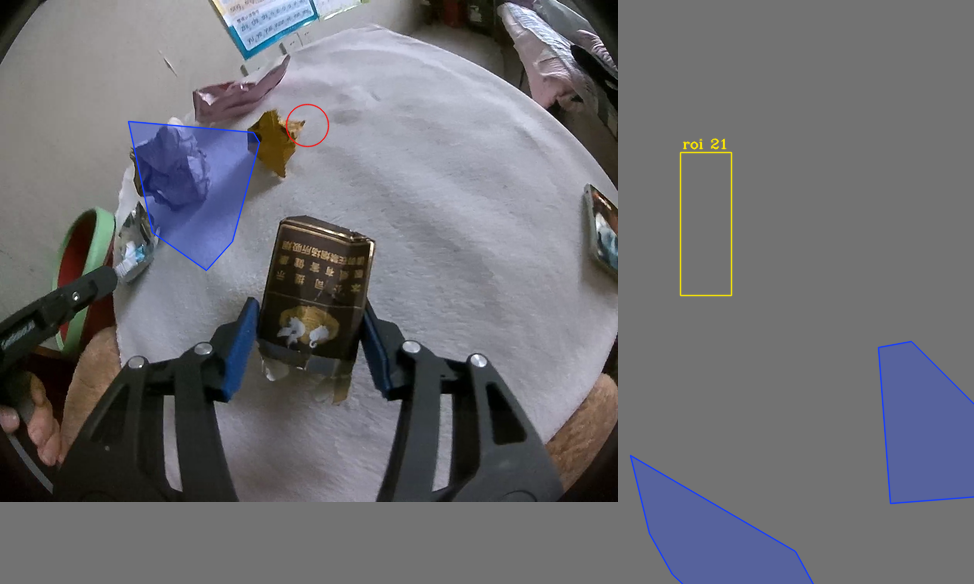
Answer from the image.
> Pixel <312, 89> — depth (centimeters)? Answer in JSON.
{"result_cm": 23}
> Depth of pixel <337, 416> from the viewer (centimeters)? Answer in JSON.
{"result_cm": 10}
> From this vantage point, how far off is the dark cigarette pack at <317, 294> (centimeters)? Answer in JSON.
{"result_cm": 11}
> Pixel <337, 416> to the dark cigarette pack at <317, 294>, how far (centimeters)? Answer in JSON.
{"result_cm": 7}
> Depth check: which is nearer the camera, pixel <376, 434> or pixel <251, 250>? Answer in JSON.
{"result": "pixel <376, 434>"}
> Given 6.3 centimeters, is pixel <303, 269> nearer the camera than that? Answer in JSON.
{"result": false}
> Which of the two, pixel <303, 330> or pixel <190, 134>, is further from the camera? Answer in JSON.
{"result": "pixel <190, 134>"}
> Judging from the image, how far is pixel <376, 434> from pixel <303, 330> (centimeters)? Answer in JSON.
{"result_cm": 8}
